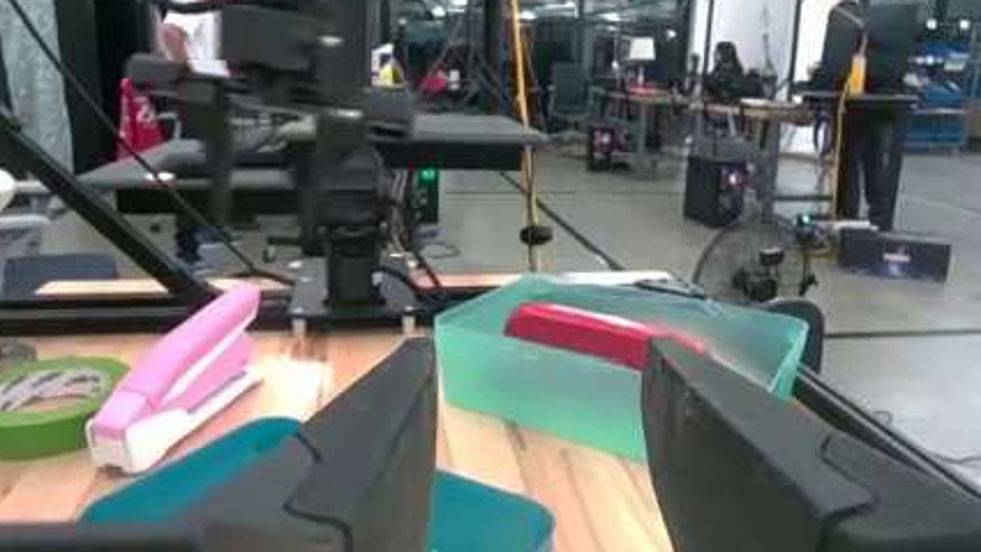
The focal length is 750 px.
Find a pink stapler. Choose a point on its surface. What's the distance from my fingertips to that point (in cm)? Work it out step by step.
Where the fingertips would meet: pixel (548, 366), depth ≈ 10.9 cm
Pink stapler: pixel (192, 375), depth ≈ 53.0 cm
Ahead = object depth − fingertip depth = 53.0 − 10.9 = 42.1 cm
Right of the fingertips ≈ -21.2 cm
Down from the fingertips ≈ 7.8 cm
Distance = √(ahead² + right² + down²) = √(42.1² + (-21.2)² + 7.8²) = 47.8 cm
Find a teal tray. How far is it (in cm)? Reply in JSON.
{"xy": [532, 384], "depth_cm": 54.5}
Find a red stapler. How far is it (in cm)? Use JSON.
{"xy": [545, 324], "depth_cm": 59.2}
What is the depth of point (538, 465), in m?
0.503
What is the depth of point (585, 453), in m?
0.522
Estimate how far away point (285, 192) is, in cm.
121.0
